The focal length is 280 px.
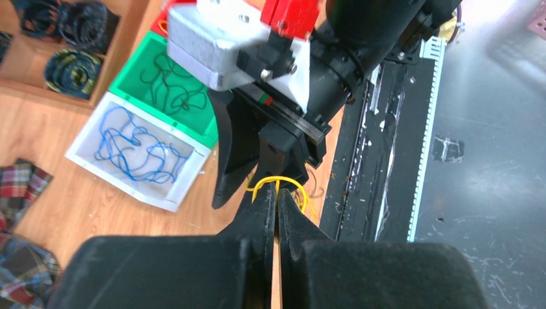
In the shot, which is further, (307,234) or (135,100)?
(135,100)

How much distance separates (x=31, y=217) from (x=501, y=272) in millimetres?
826

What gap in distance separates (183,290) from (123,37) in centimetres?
58.7

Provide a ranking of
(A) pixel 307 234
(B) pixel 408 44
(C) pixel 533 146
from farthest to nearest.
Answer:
(C) pixel 533 146, (B) pixel 408 44, (A) pixel 307 234

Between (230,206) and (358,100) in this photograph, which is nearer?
(230,206)

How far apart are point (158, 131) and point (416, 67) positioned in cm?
49.8

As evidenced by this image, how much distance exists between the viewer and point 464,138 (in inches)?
20.13

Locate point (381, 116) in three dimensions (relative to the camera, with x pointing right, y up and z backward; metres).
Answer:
(0.193, 0.076, -0.518)

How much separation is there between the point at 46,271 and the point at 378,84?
66.3 centimetres

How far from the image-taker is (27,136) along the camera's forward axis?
0.50m

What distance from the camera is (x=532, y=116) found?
1.706 feet

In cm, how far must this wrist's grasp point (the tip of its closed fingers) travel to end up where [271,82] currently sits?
6.2

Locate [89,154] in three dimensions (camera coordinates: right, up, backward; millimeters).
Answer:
(-306, 5, -448)

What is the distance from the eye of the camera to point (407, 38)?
9.11 inches

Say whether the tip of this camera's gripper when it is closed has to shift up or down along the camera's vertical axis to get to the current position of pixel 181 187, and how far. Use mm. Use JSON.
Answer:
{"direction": "down", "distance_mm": 30}

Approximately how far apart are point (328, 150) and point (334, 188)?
2.70 inches

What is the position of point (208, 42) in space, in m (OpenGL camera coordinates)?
(-0.028, 0.046, -0.112)

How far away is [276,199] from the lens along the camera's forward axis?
0.404 ft

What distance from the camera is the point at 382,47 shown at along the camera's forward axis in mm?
190

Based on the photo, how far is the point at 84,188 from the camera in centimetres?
49.1

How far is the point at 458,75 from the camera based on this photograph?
531 mm

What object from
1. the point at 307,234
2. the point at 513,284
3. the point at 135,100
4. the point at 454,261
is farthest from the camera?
the point at 513,284

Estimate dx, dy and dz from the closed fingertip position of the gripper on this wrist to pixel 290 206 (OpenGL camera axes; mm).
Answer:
(6, -1, 39)

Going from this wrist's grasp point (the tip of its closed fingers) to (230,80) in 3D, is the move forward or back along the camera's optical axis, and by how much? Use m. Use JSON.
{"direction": "back", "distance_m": 0.026}

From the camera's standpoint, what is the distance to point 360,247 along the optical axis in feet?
0.11

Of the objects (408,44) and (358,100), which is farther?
(358,100)

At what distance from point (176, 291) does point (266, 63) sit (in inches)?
4.13
